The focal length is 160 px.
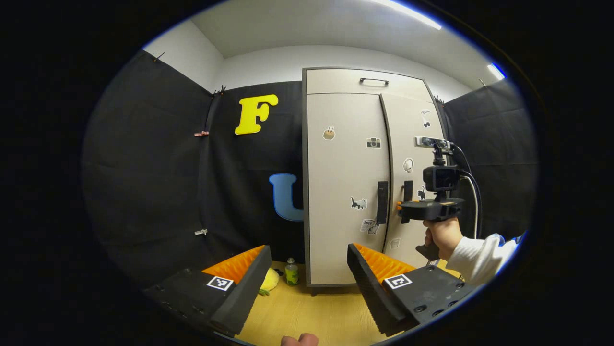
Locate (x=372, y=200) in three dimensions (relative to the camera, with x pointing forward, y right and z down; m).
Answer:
(0.439, 0.207, 0.086)

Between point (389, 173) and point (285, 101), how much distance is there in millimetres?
801

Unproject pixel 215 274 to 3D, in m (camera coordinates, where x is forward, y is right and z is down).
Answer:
(0.075, -0.066, 0.082)

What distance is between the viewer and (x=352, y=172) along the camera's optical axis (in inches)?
17.60

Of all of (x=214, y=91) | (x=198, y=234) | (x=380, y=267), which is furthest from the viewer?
(x=214, y=91)

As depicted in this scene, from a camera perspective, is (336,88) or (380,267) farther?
(336,88)

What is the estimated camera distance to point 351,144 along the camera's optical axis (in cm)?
44.8

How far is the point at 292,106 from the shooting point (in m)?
0.873

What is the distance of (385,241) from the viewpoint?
0.434 m

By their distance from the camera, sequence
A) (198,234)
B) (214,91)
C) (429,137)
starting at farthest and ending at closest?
(214,91) > (198,234) > (429,137)

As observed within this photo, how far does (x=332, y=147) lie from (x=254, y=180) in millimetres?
585

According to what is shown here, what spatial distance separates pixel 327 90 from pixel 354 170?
1.090 ft

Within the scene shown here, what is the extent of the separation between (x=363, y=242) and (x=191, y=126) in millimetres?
1133

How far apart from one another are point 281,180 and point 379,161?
57.3cm

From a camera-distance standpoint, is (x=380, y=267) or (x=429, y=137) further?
(x=429, y=137)

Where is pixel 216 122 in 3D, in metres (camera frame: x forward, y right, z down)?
(0.883, -0.621, -0.421)

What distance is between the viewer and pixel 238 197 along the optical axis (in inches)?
34.58

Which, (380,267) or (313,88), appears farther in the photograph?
(313,88)

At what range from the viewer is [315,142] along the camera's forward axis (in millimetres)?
461

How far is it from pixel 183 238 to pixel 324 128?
0.948 metres

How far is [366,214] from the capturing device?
1.449ft

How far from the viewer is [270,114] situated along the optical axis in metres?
0.877

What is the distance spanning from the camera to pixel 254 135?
34.57 inches
